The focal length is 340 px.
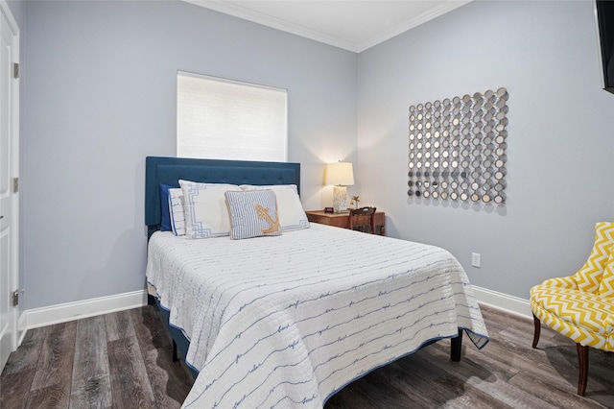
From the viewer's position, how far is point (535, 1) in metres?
2.69

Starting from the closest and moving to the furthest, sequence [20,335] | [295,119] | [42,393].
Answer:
1. [42,393]
2. [20,335]
3. [295,119]

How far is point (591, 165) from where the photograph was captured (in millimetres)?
2439

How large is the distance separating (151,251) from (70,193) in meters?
0.77

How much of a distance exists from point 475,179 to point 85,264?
3375 mm

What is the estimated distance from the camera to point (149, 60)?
2.93 m

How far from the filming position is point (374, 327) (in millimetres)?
1633

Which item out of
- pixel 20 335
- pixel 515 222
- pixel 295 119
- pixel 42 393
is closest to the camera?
pixel 42 393

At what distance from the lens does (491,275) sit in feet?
10.0

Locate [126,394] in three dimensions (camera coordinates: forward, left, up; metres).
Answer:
(1.75, 0.92, -0.97)

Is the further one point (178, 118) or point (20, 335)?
point (178, 118)

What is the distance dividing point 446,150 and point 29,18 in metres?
3.54

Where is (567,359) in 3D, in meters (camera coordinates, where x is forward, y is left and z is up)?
(2.11, -1.60, -0.95)

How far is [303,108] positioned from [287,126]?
0.31 metres

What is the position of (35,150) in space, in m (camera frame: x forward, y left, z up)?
(2.51, 1.98, 0.40)

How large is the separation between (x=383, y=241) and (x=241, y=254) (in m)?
0.99

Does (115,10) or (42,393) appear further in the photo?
(115,10)

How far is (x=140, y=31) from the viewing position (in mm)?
2879

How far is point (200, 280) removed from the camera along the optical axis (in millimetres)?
1593

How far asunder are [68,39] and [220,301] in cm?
250

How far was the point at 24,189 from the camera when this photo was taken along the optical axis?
97.7 inches

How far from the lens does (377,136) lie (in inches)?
160

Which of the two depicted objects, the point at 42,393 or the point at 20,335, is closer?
the point at 42,393
